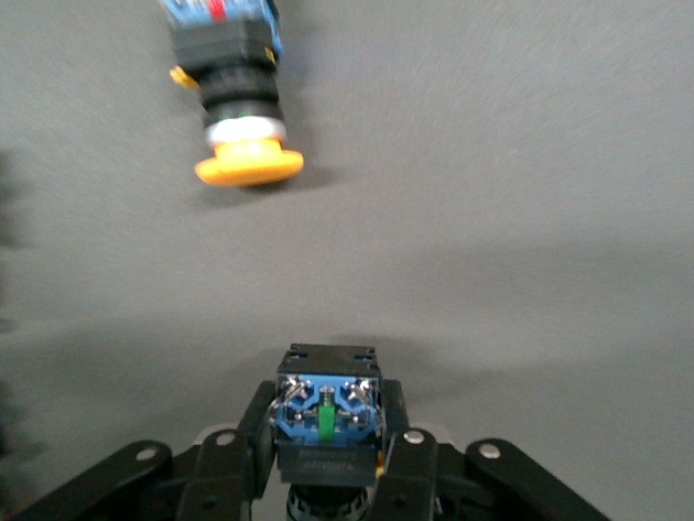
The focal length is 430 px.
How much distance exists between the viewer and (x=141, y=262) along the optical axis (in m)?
0.184

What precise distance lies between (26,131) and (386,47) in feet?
0.500

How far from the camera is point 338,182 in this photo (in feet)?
0.590

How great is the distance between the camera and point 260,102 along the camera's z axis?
153 mm

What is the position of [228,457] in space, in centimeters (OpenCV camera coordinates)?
(-3.1, 5.1, 11.1)

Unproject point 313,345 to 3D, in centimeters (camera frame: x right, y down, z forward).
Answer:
(-1.3, 3.2, 16.2)

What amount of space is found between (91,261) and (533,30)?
209 mm

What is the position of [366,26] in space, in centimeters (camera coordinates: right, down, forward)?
(0.8, -9.4, 17.1)

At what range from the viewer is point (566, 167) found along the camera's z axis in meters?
0.179

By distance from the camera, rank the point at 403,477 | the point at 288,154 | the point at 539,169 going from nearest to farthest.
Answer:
the point at 403,477 → the point at 288,154 → the point at 539,169

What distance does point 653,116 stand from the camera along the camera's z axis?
6.94 inches

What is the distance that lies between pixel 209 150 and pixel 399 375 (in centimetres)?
12.7

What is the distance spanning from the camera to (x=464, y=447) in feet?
0.641

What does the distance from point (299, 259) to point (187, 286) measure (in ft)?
0.164

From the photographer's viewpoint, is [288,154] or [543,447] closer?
[288,154]

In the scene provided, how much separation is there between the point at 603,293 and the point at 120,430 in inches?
8.91

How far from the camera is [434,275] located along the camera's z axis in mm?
185

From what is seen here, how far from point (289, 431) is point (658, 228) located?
17.5cm

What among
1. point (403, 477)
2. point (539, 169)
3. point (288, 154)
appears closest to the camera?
point (403, 477)

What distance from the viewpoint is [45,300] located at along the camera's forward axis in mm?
186

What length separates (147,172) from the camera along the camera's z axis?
0.179m

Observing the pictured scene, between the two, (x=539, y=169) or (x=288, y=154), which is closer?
(x=288, y=154)

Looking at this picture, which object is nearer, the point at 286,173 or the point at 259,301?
the point at 286,173
